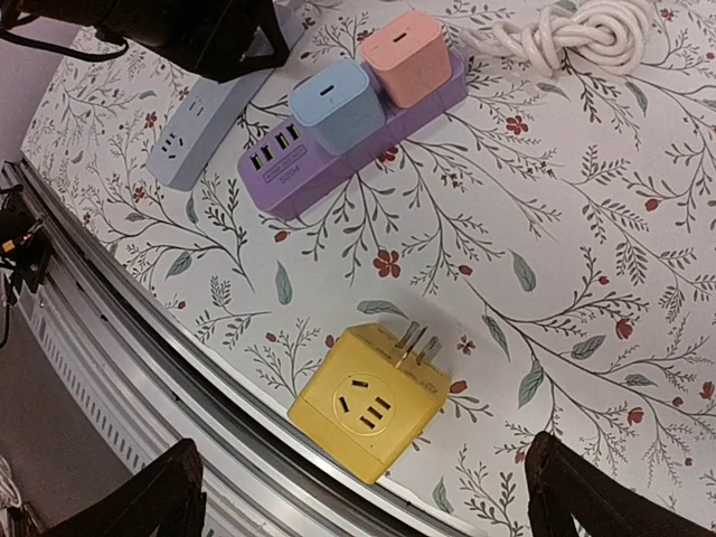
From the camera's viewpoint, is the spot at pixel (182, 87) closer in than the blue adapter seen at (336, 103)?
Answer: no
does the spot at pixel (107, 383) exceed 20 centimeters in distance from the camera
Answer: yes
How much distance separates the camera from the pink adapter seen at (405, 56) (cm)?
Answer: 16.8
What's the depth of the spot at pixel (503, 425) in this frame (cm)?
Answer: 20.6
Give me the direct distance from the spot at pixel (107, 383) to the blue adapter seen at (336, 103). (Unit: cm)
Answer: 32.7
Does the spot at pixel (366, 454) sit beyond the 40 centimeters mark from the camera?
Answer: no
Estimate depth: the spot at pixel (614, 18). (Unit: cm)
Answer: 16.6
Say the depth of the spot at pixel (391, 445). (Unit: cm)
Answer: 16.7
